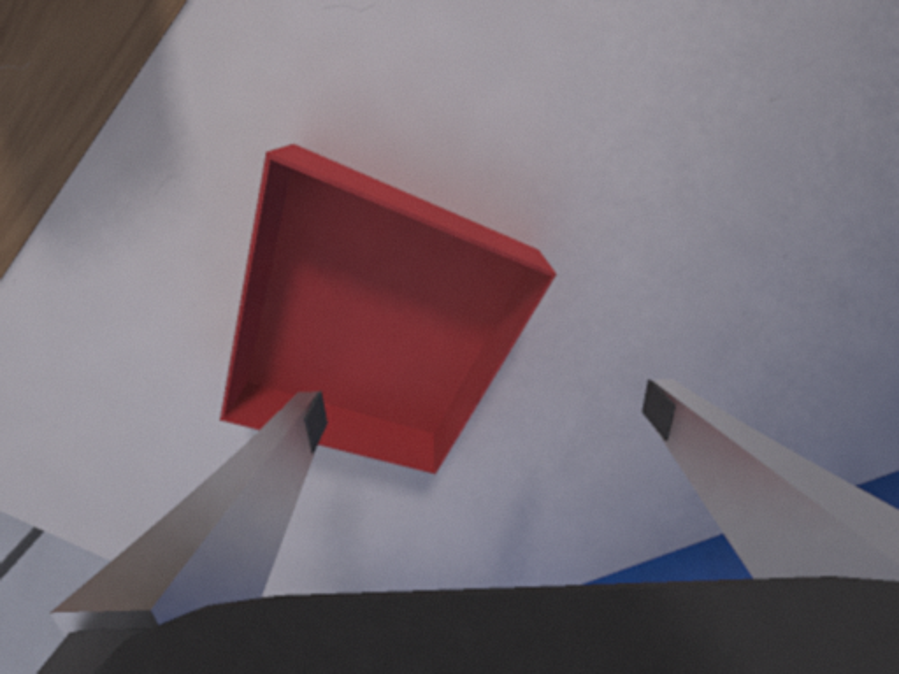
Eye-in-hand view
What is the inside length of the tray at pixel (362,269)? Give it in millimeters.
116
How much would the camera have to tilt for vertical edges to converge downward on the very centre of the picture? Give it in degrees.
31
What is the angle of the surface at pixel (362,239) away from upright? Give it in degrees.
90
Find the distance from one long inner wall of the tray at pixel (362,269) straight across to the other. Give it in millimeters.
102
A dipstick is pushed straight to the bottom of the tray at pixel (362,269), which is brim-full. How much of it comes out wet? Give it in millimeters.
27
